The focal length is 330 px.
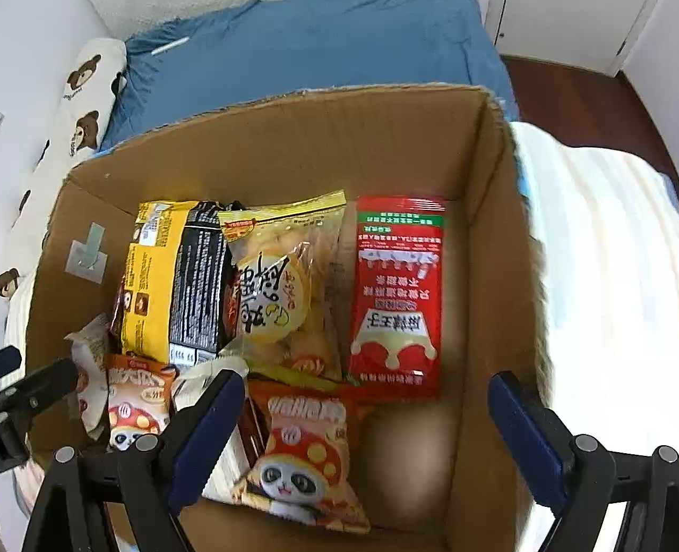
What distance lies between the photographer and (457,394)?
0.183 meters

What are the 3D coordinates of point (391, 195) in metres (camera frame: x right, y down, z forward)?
(0.034, -0.054, 0.214)

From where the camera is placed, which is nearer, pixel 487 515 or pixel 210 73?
pixel 487 515

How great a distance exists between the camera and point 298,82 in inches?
28.95

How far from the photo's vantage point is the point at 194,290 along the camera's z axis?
213 millimetres

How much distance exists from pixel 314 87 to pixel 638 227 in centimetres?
75.7

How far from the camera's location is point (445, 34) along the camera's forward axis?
685mm

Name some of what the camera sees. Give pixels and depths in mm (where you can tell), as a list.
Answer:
- clear bun bag [282, 288]
- red sachet [398, 294]: 194 mm

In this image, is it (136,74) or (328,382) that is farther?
(136,74)

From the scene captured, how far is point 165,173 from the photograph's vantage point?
0.680 feet

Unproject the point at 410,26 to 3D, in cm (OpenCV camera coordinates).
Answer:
(18.5, -71.2, 72.1)

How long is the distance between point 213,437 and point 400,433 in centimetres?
13.5

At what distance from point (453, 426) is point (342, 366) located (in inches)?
3.15

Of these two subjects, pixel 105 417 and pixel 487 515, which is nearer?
pixel 487 515

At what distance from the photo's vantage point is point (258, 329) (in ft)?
0.601

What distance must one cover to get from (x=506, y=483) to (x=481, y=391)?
5.8 cm

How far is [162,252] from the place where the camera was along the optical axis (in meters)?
0.217

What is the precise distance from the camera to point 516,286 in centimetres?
11.4
